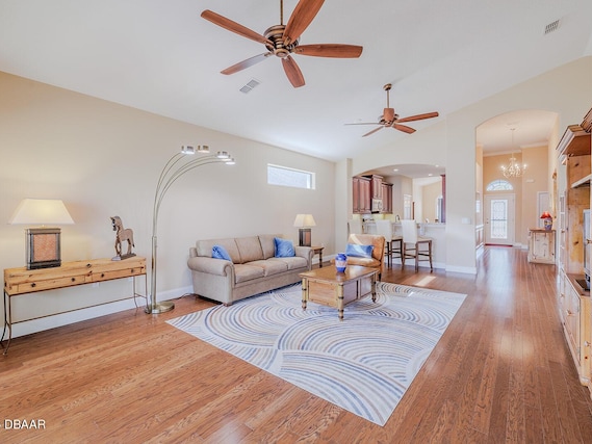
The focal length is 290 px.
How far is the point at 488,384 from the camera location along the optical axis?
2.21m

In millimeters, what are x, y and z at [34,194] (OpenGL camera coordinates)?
(-2964, 308, -3230)

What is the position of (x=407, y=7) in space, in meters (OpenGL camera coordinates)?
(1.20, 2.32, -3.09)

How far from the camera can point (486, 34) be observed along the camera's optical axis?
3847mm

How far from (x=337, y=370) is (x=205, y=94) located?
12.3 ft

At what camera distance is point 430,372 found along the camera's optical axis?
2366 mm

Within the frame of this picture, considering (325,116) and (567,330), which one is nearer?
(567,330)

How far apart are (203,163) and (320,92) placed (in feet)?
7.39

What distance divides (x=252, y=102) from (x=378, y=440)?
14.0ft

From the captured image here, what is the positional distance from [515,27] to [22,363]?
267 inches

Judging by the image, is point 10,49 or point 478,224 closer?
point 10,49

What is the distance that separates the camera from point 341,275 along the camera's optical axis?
3830 mm

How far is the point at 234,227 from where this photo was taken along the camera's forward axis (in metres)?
5.43

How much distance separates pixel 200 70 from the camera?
11.3ft

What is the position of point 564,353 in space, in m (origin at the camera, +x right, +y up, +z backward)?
(2.51, -1.23, -2.67)

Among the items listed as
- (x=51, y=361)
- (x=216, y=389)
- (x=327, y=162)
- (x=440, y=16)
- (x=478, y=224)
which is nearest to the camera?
(x=216, y=389)

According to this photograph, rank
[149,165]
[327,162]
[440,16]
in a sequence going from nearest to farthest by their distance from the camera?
[440,16] < [149,165] < [327,162]

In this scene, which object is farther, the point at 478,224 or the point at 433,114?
the point at 478,224

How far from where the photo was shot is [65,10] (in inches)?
95.7

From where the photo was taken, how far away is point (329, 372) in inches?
93.8

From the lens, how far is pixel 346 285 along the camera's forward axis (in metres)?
3.68

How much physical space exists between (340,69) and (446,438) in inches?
161

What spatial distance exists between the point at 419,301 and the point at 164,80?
15.1ft
